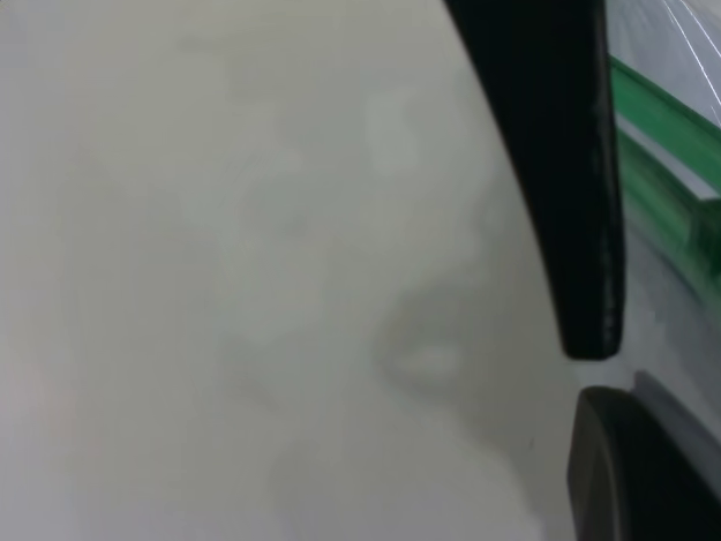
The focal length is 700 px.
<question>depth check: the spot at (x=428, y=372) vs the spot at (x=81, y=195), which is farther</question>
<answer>the spot at (x=81, y=195)</answer>
